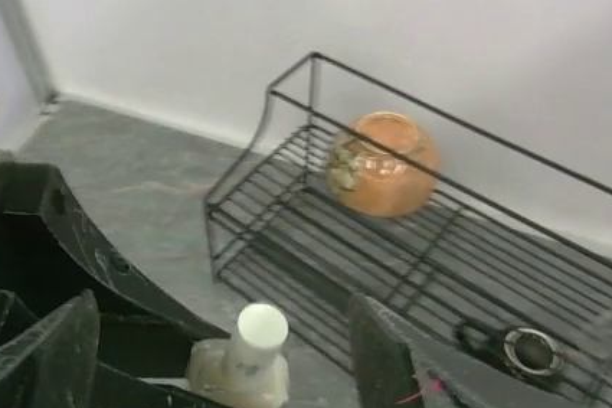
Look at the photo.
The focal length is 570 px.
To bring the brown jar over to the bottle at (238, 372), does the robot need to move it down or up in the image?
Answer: down
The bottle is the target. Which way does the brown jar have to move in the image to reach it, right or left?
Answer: left
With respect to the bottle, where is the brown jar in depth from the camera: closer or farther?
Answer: farther
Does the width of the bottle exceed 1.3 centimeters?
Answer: yes
